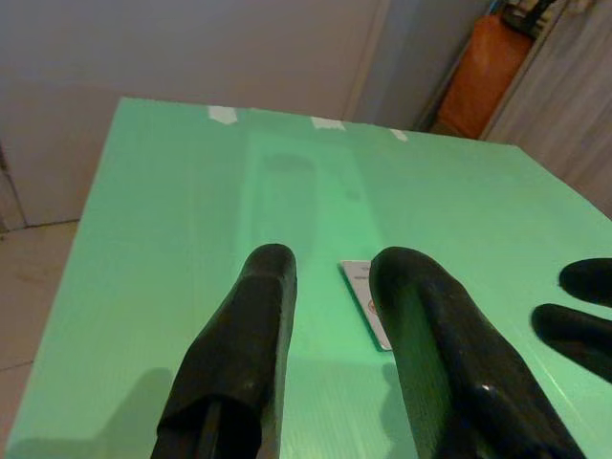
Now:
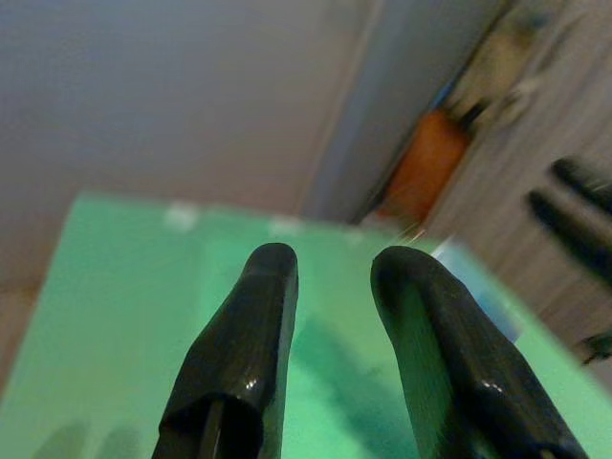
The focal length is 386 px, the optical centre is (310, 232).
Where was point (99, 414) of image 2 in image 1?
[156, 267]
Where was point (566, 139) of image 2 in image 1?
out of view
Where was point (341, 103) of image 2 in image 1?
[386, 11]
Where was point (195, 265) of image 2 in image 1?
[239, 156]
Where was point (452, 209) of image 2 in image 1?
[513, 118]
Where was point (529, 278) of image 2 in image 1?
[603, 185]
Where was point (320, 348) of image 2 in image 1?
[367, 225]
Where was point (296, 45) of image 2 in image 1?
out of view
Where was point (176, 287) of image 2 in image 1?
[221, 172]
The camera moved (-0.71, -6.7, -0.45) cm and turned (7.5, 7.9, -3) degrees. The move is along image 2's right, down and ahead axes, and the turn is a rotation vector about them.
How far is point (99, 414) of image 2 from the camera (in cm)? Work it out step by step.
Match in image 1: (156, 267)
Lens distortion: small
With the camera's turn undone = (156, 267) rotated by (-7.5, -7.9, 3) degrees = (83, 313)
Disparity in y = 313 - 414 = -101 px
Pixels from centre = 313 - 232 = 81 px
Depth = (focal length * move down - pixels from centre * move ahead) / disparity = (386 * (-6.7) - 81 * (-0.45)) / (-101) = (-2586.2 - (-36.45)) / (-101) = -2549.75 / (-101) = 25.2 cm
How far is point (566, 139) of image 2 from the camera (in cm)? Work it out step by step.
Match in image 1: out of view, so can't triangulate
Estimated depth ~ 82.3 cm
